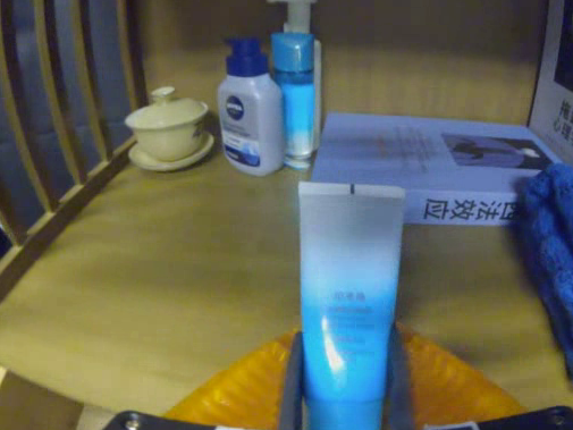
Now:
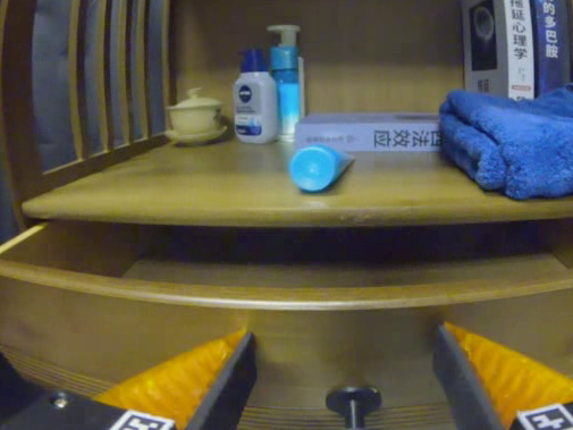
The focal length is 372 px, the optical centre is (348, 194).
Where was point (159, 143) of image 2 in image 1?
[122, 166]
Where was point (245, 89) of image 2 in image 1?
[235, 101]
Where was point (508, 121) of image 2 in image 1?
out of view
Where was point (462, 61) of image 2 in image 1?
[539, 61]
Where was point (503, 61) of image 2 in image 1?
out of view
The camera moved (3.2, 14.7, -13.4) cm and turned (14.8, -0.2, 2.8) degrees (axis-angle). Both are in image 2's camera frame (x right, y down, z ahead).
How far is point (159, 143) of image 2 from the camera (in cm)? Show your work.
In image 1: (122, 166)
Lens distortion: too large to triangulate
Estimated depth: about 47.0 cm
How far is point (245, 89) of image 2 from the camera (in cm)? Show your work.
In image 1: (235, 101)
Lens distortion: too large to triangulate
Estimated depth: about 43.7 cm
